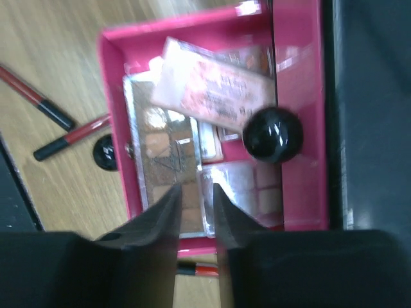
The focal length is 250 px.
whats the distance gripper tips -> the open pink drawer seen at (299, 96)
It measures 7.5 centimeters.
